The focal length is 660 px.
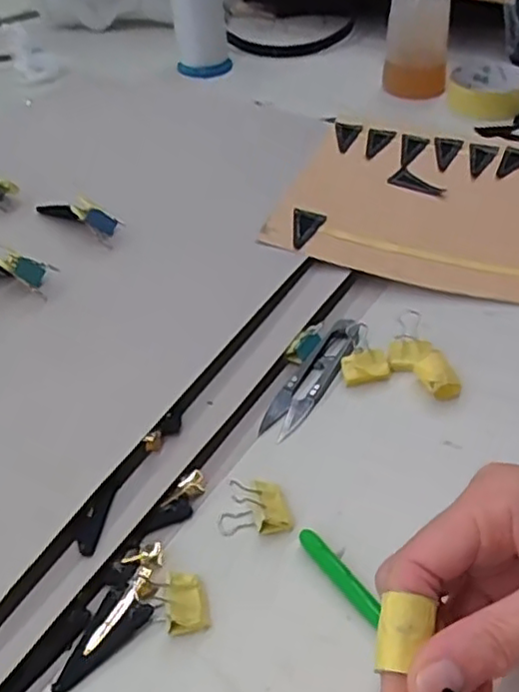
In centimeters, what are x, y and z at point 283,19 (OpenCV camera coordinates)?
(3.6, -40.5, 89.6)

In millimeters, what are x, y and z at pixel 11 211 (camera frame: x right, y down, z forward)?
(-184, -97, 532)

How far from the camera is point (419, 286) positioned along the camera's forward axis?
1.494 feet

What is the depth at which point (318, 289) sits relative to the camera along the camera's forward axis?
465 millimetres

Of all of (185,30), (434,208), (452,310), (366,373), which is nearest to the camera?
(366,373)

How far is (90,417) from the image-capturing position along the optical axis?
1.194 feet

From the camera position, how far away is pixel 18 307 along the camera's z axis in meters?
0.43

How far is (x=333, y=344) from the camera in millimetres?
420

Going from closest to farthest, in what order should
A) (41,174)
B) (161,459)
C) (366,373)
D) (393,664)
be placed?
(393,664), (161,459), (366,373), (41,174)

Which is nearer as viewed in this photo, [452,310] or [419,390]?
[419,390]

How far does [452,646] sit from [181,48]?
0.74 m

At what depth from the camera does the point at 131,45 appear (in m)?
0.83

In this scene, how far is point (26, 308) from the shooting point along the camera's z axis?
0.43 metres

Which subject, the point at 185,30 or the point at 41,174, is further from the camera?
the point at 185,30

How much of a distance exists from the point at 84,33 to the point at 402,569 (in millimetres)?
841

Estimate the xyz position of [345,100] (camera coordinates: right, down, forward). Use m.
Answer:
(0.093, -0.252, 0.723)

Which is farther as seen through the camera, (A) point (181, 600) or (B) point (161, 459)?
(B) point (161, 459)

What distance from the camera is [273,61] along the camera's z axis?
0.79 m

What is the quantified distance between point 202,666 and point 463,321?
0.897ft

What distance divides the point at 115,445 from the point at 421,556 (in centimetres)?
19.0

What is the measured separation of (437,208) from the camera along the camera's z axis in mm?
527

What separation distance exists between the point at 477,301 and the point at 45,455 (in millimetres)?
290

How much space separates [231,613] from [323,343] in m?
0.18
